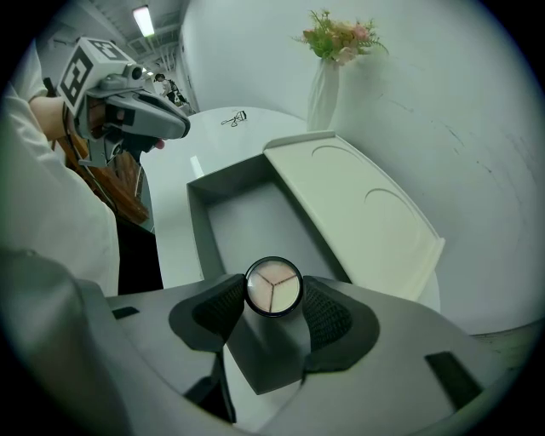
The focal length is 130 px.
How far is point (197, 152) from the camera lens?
1.035 ft

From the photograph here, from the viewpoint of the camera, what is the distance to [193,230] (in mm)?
125

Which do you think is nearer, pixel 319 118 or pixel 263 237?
pixel 263 237

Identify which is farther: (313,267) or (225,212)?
(225,212)

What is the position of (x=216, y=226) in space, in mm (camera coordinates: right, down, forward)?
(-85, 19, 185)

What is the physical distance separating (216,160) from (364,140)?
0.401m

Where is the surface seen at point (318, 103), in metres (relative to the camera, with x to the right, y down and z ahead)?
(0.108, -0.267, 0.243)

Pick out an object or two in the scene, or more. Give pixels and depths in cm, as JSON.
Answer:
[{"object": "open grey box", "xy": [255, 222], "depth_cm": 18.6}, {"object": "round black makeup compact", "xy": [273, 286], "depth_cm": 10.7}]

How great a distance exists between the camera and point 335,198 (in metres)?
0.129

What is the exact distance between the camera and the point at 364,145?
0.296 m

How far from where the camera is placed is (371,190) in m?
0.136

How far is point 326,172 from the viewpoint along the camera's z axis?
151 millimetres

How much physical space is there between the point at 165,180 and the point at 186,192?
9.3cm

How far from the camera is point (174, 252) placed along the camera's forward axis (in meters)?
0.167

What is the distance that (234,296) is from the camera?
91mm

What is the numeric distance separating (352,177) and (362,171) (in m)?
0.026

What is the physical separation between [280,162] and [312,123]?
0.244 metres

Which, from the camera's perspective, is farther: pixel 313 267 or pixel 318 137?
pixel 318 137
